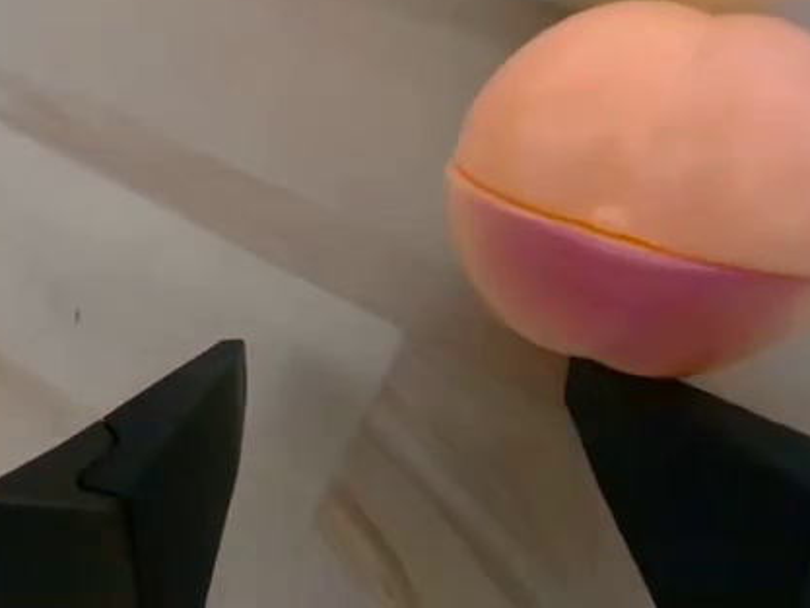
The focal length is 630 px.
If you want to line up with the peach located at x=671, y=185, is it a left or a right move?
right

